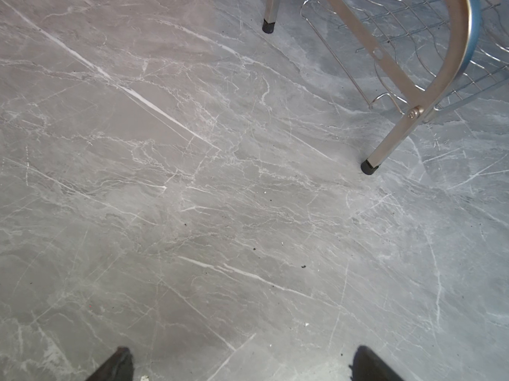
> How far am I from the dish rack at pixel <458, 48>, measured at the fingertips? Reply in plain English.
The dish rack at pixel <458, 48> lies roughly 22.7 centimetres from the fingertips.
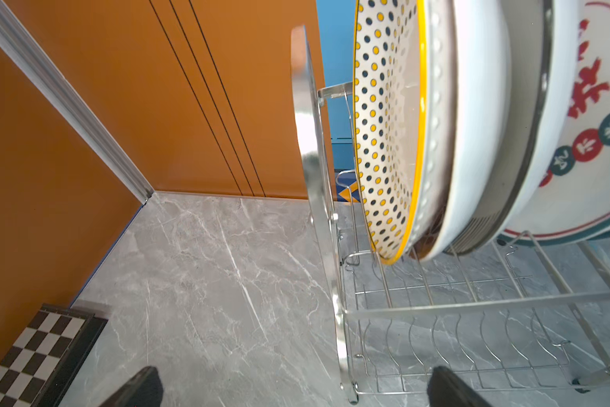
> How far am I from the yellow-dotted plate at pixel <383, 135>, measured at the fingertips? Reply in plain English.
The yellow-dotted plate at pixel <383, 135> lies roughly 23.7 centimetres from the fingertips.
